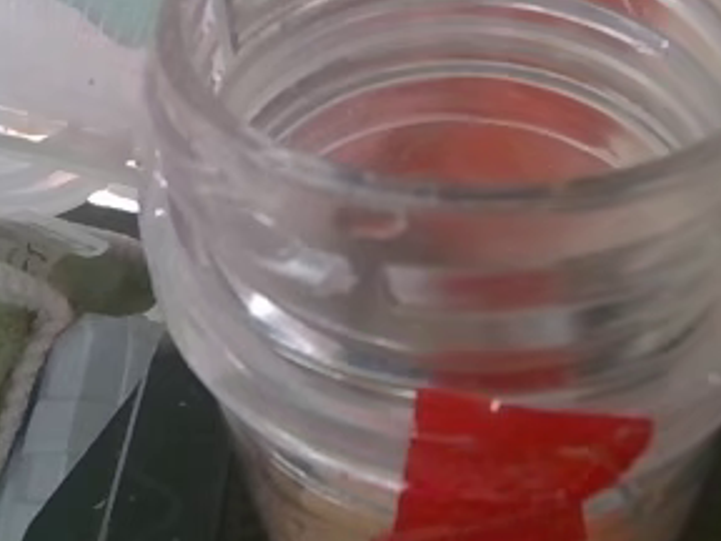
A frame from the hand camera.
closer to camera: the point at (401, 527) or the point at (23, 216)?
the point at (401, 527)

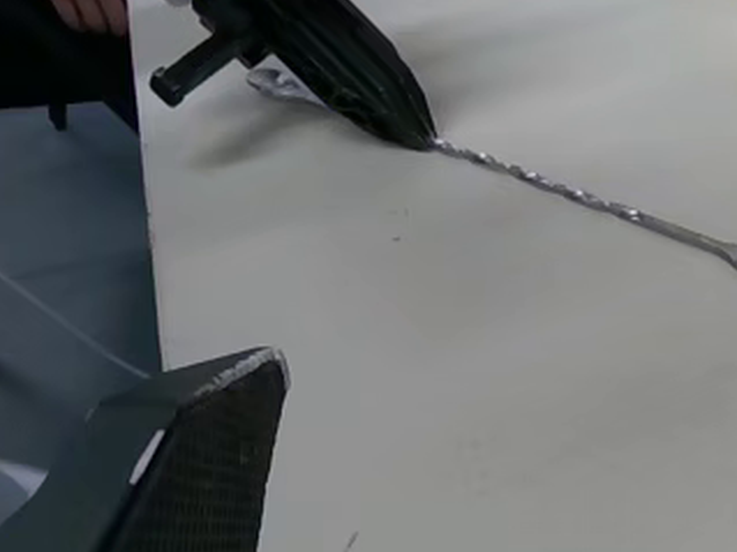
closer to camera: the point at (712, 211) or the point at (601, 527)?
the point at (601, 527)

